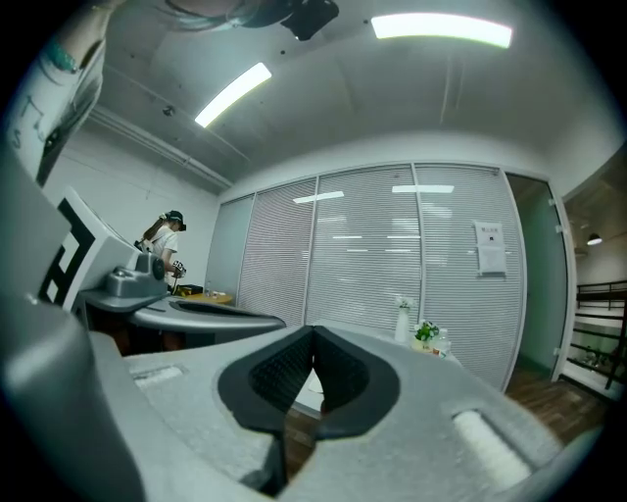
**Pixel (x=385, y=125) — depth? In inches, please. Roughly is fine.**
~60 inches

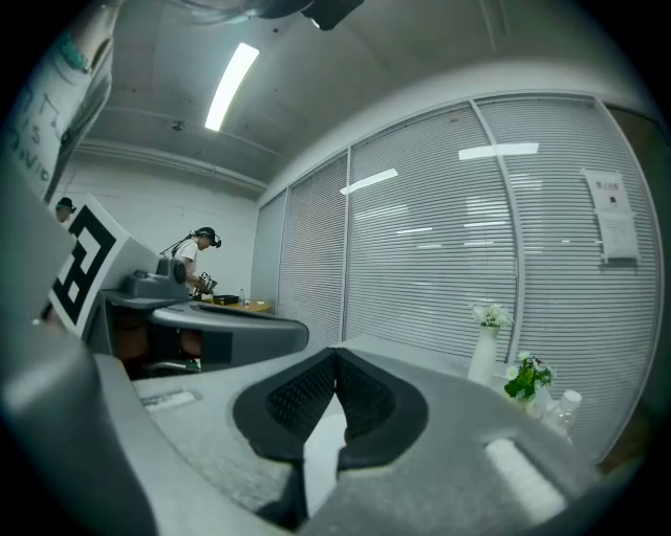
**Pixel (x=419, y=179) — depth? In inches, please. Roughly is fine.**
~36 inches

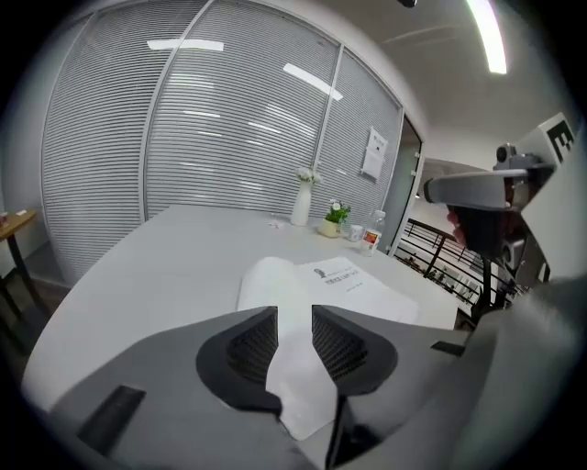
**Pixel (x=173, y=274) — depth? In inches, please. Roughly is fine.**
~9 inches

